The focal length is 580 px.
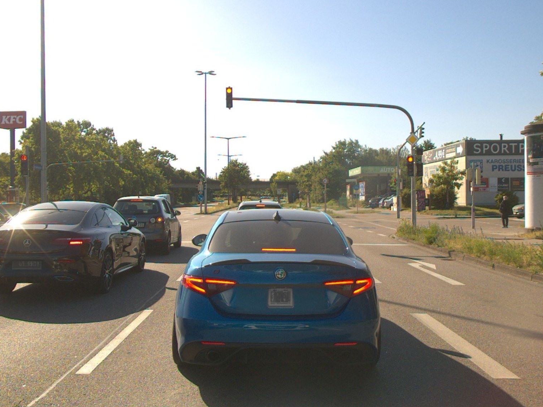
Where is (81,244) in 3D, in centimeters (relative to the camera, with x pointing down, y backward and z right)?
(59, -869, -284)

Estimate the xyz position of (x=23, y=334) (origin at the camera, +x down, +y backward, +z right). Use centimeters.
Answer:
(141, -658, -280)

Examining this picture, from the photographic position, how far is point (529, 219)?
74.9 feet

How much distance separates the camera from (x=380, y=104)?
81.2 ft

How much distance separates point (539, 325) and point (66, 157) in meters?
70.7

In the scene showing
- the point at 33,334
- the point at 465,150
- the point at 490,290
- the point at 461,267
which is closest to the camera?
the point at 33,334

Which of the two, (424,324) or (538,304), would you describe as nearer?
(424,324)

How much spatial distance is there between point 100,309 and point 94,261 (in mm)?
949

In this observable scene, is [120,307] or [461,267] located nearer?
[120,307]

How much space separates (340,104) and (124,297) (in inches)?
682

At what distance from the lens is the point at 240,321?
4538 mm

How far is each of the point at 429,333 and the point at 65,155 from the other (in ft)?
231

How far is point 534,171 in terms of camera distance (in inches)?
888

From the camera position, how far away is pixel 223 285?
4.63 metres

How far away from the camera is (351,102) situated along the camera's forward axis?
974 inches

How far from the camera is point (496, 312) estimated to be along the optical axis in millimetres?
8210

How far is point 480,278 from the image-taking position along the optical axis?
12.1m

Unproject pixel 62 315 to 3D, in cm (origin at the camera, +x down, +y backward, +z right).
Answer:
(141, -767, -276)

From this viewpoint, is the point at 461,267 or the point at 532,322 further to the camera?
the point at 461,267

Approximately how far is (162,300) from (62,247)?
1665mm

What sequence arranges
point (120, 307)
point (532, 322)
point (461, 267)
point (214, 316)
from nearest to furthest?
point (214, 316) → point (532, 322) → point (120, 307) → point (461, 267)

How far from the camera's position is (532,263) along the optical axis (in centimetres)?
1280

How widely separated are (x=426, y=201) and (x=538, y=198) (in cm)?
3338
